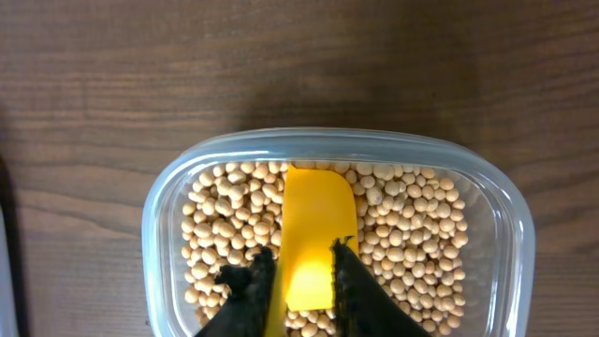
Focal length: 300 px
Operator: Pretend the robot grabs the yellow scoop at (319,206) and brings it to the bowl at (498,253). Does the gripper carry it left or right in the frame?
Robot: Right
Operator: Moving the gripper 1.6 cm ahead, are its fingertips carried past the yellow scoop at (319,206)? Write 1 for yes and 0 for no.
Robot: 0
